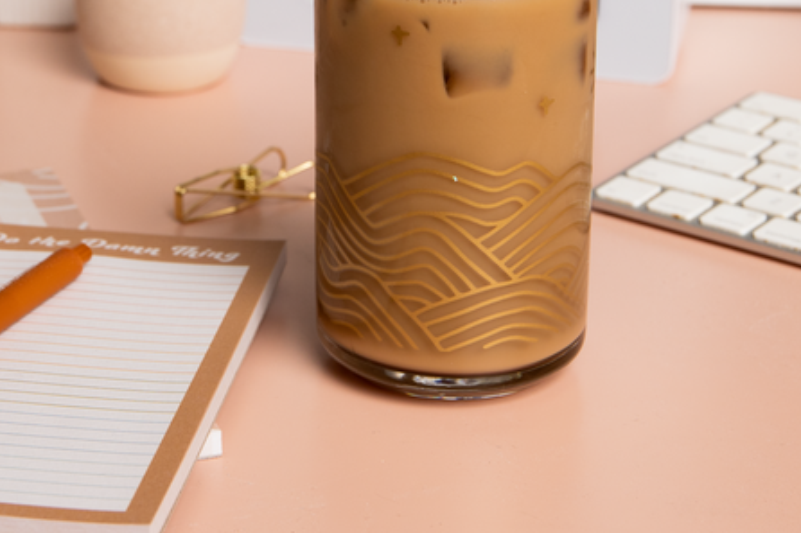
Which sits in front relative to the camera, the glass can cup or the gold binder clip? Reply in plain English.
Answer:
The glass can cup is the nearer one.
